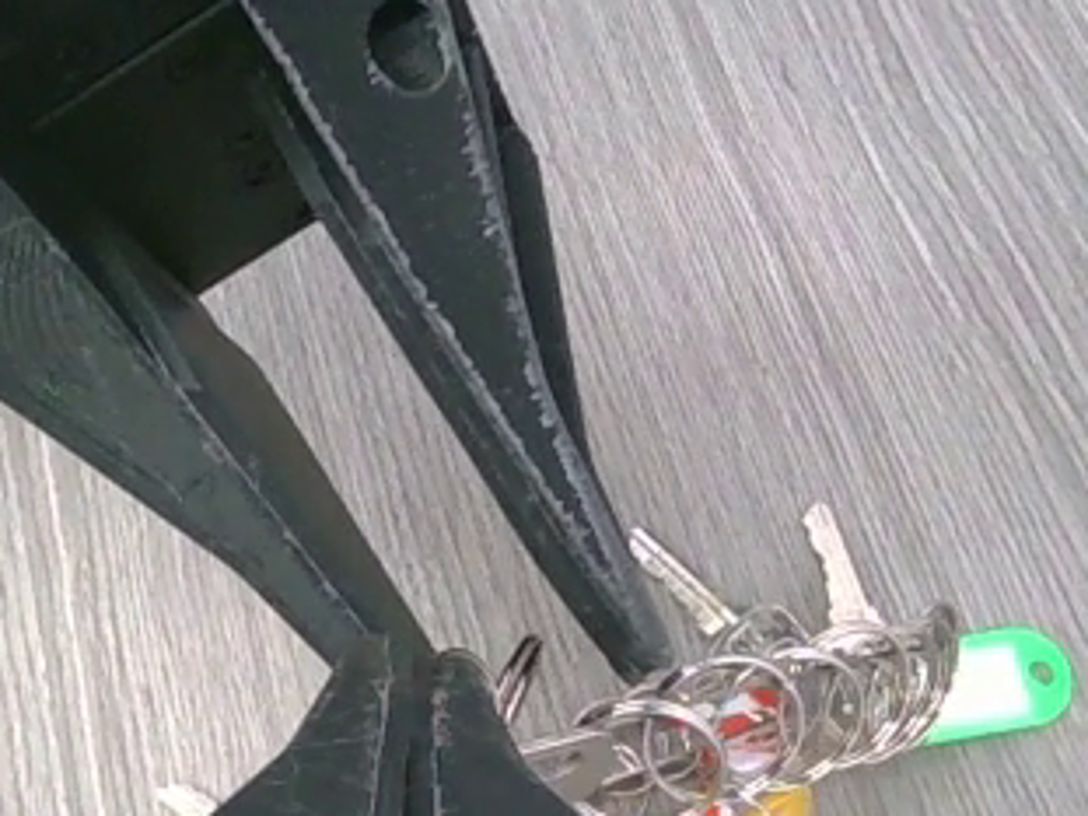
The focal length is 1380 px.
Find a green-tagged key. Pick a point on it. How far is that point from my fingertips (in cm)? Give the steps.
Where the fingertips would meet: at (406, 686), depth ~ 14.9 cm
Green-tagged key: at (1012, 670), depth ~ 29.9 cm
Ahead = object depth - fingertip depth = 29.9 - 14.9 = 15.0 cm
Right of the fingertips ~ 13.0 cm
Down from the fingertips ~ 1.5 cm
Distance = sqrt(ahead**2 + right**2 + down**2) = sqrt(15.0**2 + 13.0**2 + 1.5**2) = 19.9 cm
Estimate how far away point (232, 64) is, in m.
0.153
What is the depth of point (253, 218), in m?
0.185
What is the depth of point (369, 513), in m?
0.339
